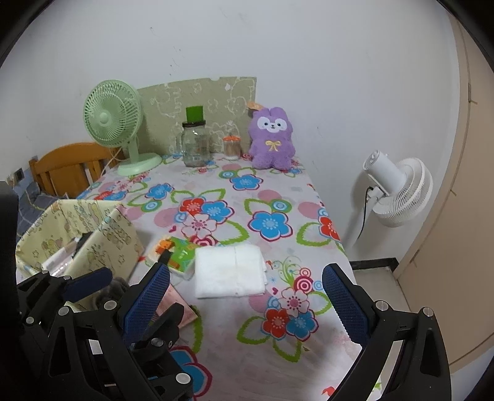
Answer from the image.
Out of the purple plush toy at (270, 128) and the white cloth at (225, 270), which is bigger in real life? purple plush toy
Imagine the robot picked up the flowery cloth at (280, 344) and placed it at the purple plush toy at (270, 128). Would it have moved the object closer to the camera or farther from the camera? farther
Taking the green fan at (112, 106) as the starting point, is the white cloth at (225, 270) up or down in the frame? down
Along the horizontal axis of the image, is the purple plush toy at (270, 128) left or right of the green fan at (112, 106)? right
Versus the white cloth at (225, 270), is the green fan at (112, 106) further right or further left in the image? left
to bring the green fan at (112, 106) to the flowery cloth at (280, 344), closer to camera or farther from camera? closer
